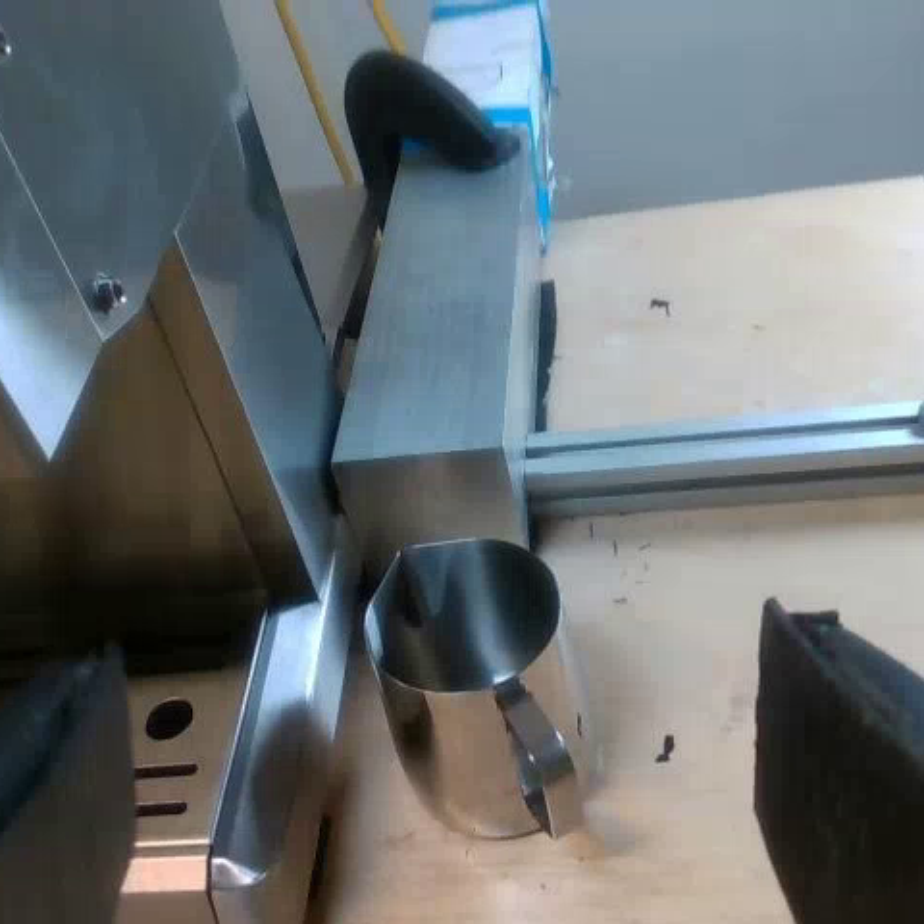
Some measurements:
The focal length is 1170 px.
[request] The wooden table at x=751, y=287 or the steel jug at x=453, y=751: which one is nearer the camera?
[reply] Should be the steel jug.
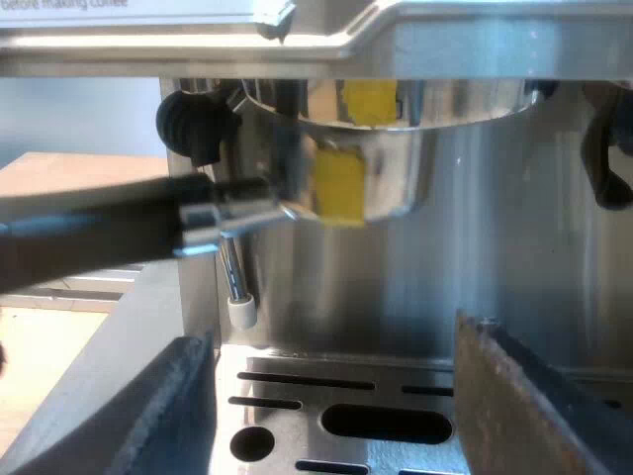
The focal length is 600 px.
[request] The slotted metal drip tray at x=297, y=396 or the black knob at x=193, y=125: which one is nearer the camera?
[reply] Should be the black knob.
